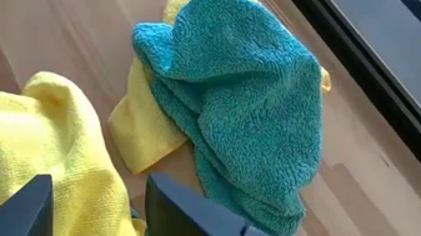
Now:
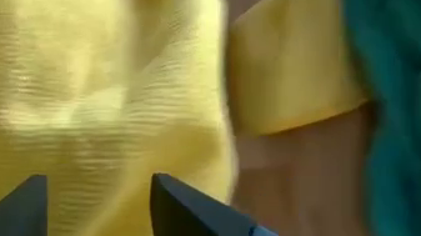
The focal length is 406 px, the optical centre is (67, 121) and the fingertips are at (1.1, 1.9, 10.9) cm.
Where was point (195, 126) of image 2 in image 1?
[99, 171]
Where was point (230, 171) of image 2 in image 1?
[125, 194]
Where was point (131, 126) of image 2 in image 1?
[71, 177]
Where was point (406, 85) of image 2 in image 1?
[195, 127]
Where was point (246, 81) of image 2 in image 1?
[123, 147]
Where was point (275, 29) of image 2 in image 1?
[127, 116]
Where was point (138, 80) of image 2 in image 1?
[67, 158]
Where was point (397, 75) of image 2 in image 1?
[190, 123]
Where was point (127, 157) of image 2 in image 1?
[73, 191]
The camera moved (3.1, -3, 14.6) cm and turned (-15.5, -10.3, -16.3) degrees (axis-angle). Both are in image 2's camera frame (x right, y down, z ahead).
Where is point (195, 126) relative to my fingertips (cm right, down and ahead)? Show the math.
Match in image 1: (99, 171)
Lens distortion: small
Corrected for the turn = (99, 171) rotated by (15.5, 10.3, 16.3) degrees = (174, 79)
Disparity in y = 79 - 126 = -47 px
Pixels from centre = 79 - 121 = -42 px
Depth = (focal length * move down - pixels from centre * move ahead) / disparity = (406 * (-3) - (-42) * 14.6) / (-47) = (-1218 - (-613.2)) / (-47) = -604.8 / (-47) = 12.9 cm
Right of the camera = (x - centre x) * depth / focal length = (195 - 67) * 12.9 / 406 = 4.1 cm
Down from the camera = (y - centre y) * depth / focal length = (126 - 121) * 12.9 / 406 = 0.2 cm
Offset = (right, down, depth) - fingertips = (4.1, 0.2, 12.9) - (1.1, 1.9, 10.9) = (3.0, -1.7, 2.0) cm
Would the fingertips close on that exact spot? no
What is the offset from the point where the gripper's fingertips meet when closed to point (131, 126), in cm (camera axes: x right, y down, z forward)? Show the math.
Match in image 1: (71, 177)
Lens distortion: small
Corrected for the turn = (71, 177) rotated by (15.5, 10.3, 16.3) degrees = (144, 77)
Disparity in y = 77 - 126 = -49 px
Pixels from centre = 77 - 121 = -44 px
Depth = (focal length * move down - pixels from centre * move ahead) / disparity = (406 * (-3) - (-44) * 14.6) / (-49) = (-1218 - (-642.4)) / (-49) = -575.6 / (-49) = 11.7 cm
Right of the camera = (x - centre x) * depth / focal length = (131 - 67) * 11.7 / 406 = 1.8 cm
Down from the camera = (y - centre y) * depth / focal length = (126 - 121) * 11.7 / 406 = 0.1 cm
Offset = (right, down, depth) - fingertips = (1.8, 0.1, 11.7) - (1.1, 1.9, 10.9) = (0.7, -1.8, 0.8) cm
Would the fingertips close on that exact spot? maybe
